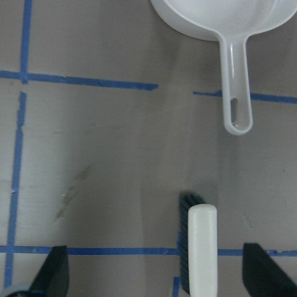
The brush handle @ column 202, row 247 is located 24 cm from the end effector's fingertips.
